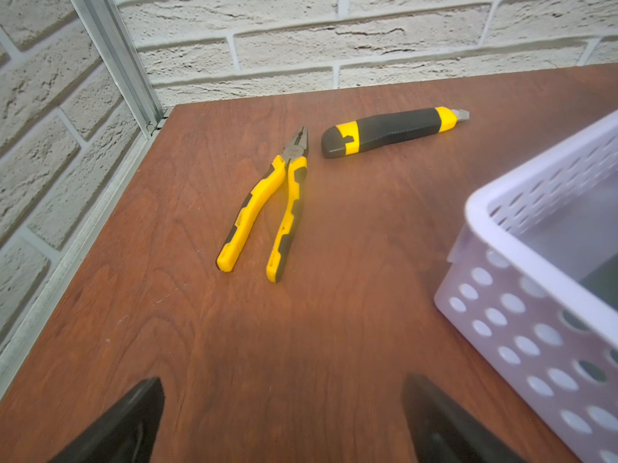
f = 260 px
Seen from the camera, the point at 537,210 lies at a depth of 17.9 cm.
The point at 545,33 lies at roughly 36.1 cm from the camera.
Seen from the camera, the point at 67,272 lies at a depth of 23.0 cm.
